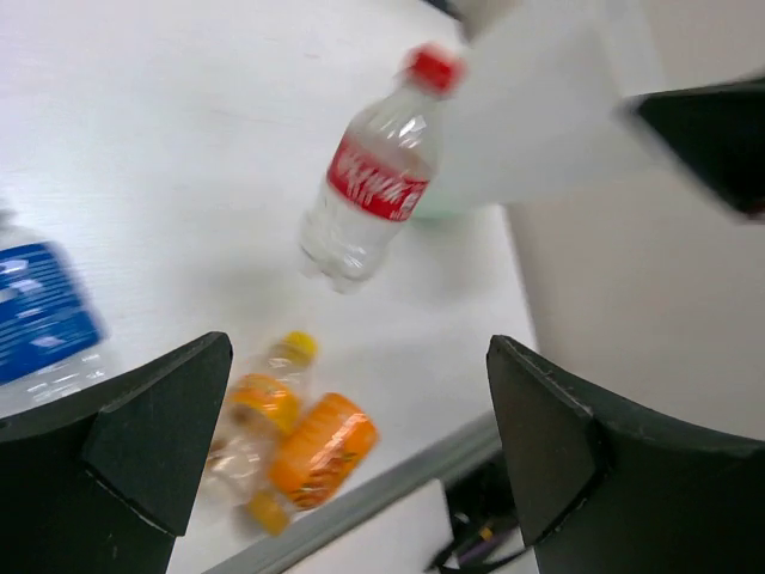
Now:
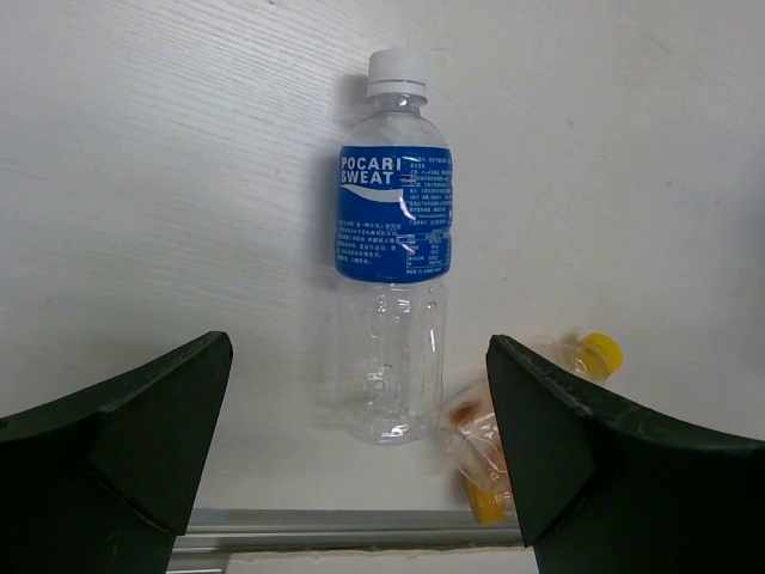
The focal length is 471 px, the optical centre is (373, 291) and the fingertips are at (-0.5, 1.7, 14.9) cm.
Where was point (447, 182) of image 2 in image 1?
[54, 268]
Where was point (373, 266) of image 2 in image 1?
[13, 362]
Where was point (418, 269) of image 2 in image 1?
[62, 345]
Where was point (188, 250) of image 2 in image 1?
out of view
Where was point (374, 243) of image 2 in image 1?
[4, 342]
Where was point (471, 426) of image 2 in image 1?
[220, 466]
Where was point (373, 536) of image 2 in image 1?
out of view
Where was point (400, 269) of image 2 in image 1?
[41, 352]
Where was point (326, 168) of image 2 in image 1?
out of view
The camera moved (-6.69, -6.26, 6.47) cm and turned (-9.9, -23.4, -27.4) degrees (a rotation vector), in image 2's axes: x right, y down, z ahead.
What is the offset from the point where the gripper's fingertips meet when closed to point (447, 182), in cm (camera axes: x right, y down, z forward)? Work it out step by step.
In image 1: (54, 268)
Lens distortion: small
Corrected for the turn = (54, 268) rotated by (9.9, 23.4, 27.4) degrees = (328, 109)
Disparity in x = 328 - 447 = -119 px
Pixels from centre = 328 - 373 = -45 px
Depth = (focal length * move right - pixels from centre * move ahead) / disparity = (471 * (-6.69) - (-45) * 6.47) / (-119) = (-3150.99 - (-291.15)) / (-119) = -2859.84 / (-119) = 24.0 cm
Right of the camera = (x - centre x) * depth / focal length = (447 - 373) * 24.0 / 471 = 3.8 cm
Down from the camera = (y - centre y) * depth / focal length = (182 - 291) * 24.0 / 471 = -5.6 cm
From the fingertips = (right, down, depth) - fingertips = (3.8, -5.6, 24.0) - (-0.5, 1.7, 14.9) = (4.3, -7.3, 9.1) cm
If I closed now, would that point be between the fingertips? no
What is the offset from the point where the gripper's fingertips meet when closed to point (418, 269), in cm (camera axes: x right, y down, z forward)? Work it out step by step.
In image 1: (62, 345)
Lens distortion: small
Corrected for the turn = (62, 345) rotated by (9.9, 23.4, 27.4) degrees = (307, 176)
Disparity in x = 307 - 418 = -111 px
Pixels from centre = 307 - 373 = -66 px
Depth = (focal length * move right - pixels from centre * move ahead) / disparity = (471 * (-6.69) - (-66) * 6.47) / (-111) = (-3150.99 - (-427.02)) / (-111) = -2723.97 / (-111) = 24.5 cm
Right of the camera = (x - centre x) * depth / focal length = (418 - 373) * 24.5 / 471 = 2.3 cm
Down from the camera = (y - centre y) * depth / focal length = (269 - 291) * 24.5 / 471 = -1.1 cm
From the fingertips = (right, down, depth) - fingertips = (2.3, -1.1, 24.5) - (-0.5, 1.7, 14.9) = (2.8, -2.8, 9.6) cm
If I closed now, would that point be between the fingertips? no
